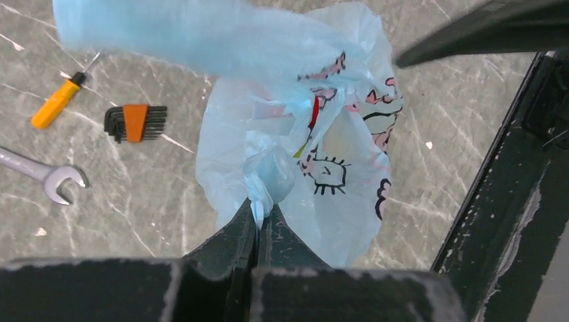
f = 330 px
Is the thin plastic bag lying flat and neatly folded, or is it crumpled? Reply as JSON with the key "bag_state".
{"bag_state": "crumpled"}
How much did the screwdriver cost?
Can't tell from the photo
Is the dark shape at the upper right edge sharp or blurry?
Blurry
how far away is the wrench at (22, 166) from the camera in this shot
Use millimeters.
402 mm
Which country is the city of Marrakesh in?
Morocco
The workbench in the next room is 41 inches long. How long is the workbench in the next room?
41 inches
More than 300 mm between the camera and the orange-handled screwdriver at (56, 101)? Write 1 for yes and 0 for no.
1
Work out how far the surface at (110, 162) is from the camera's viewpoint. Use millimeters.
415 mm
How far is the wrench at (22, 166) away from the orange-handled screwdriver at (56, 101)? Use millimeters.
91 mm
